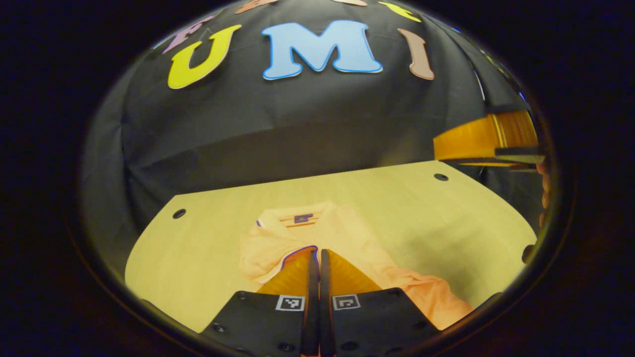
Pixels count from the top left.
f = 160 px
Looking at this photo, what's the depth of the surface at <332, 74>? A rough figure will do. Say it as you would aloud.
Thirty-eight centimetres
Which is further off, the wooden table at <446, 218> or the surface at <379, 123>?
The surface at <379, 123>
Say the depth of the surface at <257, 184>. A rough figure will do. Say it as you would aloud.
Fifty-two centimetres
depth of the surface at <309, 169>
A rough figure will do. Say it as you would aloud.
Fifty-four centimetres
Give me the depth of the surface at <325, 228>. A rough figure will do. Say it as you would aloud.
Thirty centimetres
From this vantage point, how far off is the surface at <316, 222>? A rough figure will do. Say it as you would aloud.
Thirty-two centimetres
